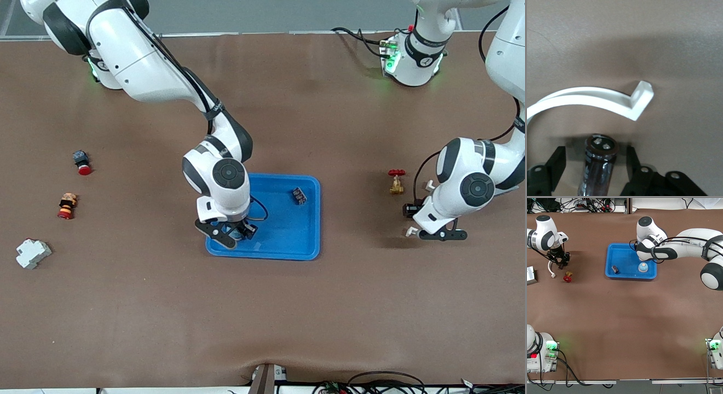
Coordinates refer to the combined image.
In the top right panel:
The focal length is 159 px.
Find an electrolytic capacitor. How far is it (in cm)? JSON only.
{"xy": [598, 165], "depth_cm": 12.8}
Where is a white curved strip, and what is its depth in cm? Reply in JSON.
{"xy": [575, 100], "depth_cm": 11.7}
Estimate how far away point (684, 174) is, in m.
0.11
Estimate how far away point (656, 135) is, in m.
0.15
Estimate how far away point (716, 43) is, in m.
0.12
